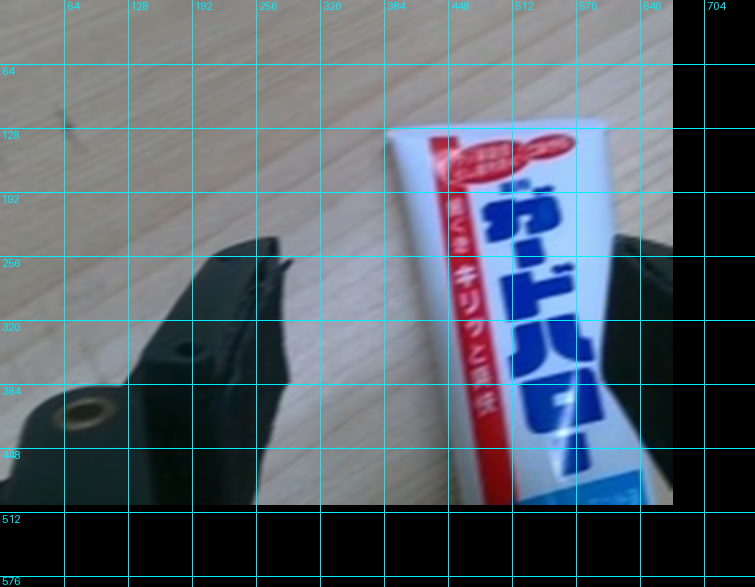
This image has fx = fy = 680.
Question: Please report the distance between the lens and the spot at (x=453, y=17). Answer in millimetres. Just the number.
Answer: 206

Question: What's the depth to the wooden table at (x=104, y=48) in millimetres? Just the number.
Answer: 210

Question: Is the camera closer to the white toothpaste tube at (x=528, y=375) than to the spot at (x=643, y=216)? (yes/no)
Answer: yes

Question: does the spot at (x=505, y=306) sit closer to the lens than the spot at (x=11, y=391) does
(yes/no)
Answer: yes

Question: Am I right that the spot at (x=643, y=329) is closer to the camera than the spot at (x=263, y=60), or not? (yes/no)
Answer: yes

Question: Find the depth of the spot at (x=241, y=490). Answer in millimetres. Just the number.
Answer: 79

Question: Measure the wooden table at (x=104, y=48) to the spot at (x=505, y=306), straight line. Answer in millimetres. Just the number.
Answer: 144

